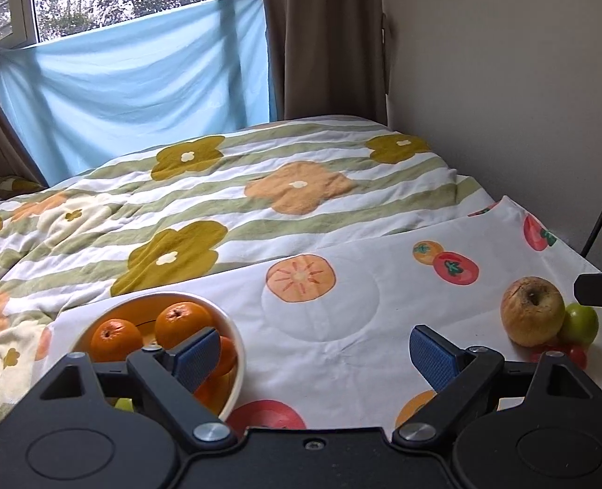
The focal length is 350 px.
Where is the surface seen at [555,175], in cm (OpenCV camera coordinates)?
(71.2, -20.1, 77.7)

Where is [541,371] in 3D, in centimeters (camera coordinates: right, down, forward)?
(6.5, 3.4, 7.3)

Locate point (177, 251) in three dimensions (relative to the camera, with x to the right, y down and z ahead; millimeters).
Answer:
(-281, 15, 764)

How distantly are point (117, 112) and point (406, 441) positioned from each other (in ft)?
5.495

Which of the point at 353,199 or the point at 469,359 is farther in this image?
the point at 353,199

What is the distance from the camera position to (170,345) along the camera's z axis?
11.70 inches

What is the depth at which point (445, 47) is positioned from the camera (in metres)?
1.027

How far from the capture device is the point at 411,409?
273 millimetres

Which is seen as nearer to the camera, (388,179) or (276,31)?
(388,179)

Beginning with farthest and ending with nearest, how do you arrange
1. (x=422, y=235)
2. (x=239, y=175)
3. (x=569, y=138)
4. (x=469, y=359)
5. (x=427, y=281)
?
1. (x=239, y=175)
2. (x=569, y=138)
3. (x=422, y=235)
4. (x=427, y=281)
5. (x=469, y=359)

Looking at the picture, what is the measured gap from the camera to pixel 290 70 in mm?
1366

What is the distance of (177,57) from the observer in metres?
1.321

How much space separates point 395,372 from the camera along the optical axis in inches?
12.02

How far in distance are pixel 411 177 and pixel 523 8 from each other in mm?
632

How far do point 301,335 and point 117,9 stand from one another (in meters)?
1.570

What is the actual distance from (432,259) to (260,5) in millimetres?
1444

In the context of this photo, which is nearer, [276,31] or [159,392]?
[159,392]

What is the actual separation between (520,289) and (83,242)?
0.993 metres

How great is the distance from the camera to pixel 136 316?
35.5 cm

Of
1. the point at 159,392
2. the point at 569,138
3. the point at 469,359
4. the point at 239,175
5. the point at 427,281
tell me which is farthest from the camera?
the point at 239,175

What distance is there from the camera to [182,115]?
1468 mm

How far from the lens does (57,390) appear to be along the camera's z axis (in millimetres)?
72

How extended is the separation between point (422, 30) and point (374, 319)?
122.5cm
